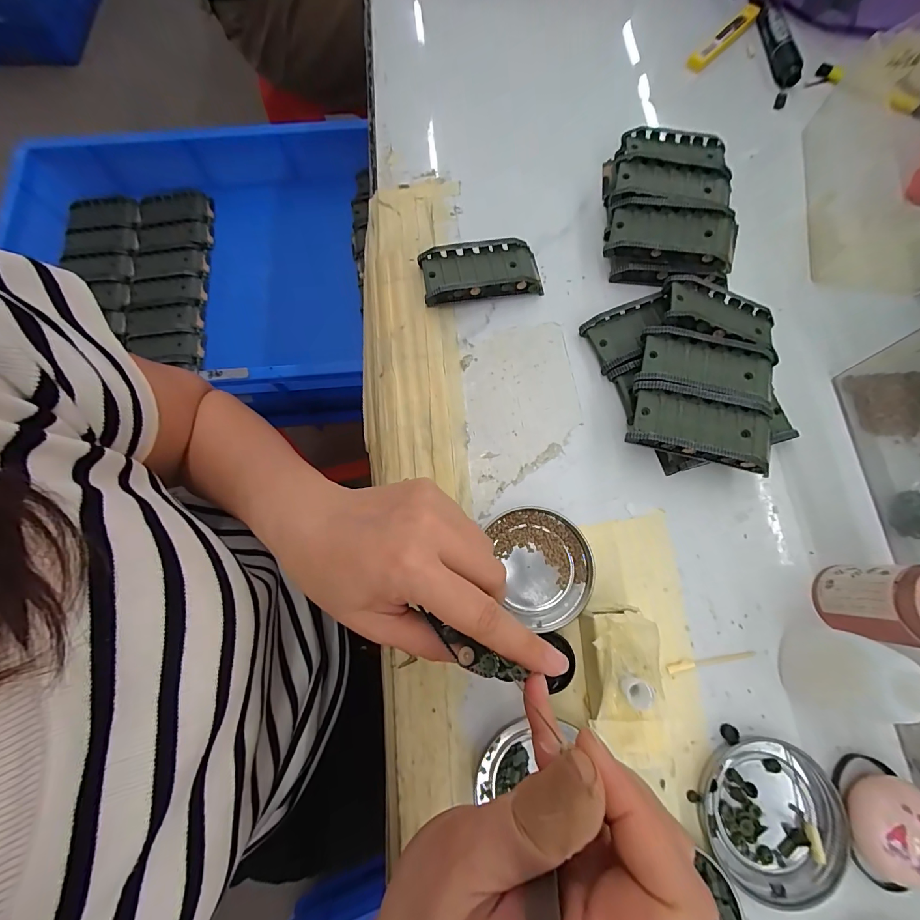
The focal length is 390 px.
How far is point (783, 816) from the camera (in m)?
0.22
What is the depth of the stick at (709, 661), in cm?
25.3
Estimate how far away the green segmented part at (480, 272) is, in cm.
32.1
